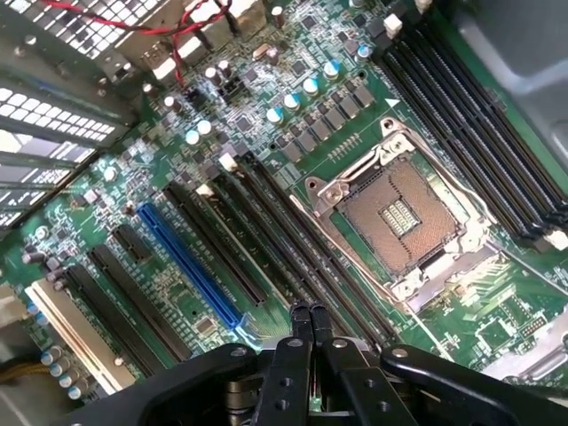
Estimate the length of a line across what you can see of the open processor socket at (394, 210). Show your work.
True size: about 8.4 cm
Edge pixels: (356, 161), (447, 278)
Size in pixels = sqrt((447 - 356)^2 + (278 - 161)^2) = 148 px
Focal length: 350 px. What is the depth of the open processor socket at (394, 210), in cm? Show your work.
Distance from the camera = focal length * true size / size in pixels = 350 * 8.4 / 148 = 19.9 cm
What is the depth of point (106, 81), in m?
0.191
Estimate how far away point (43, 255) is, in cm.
21.9
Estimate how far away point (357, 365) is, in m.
0.098
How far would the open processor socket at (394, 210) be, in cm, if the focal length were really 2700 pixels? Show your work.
Distance from the camera = focal length * true size / size in pixels = 2700 * 8.4 / 148 = 153.2 cm
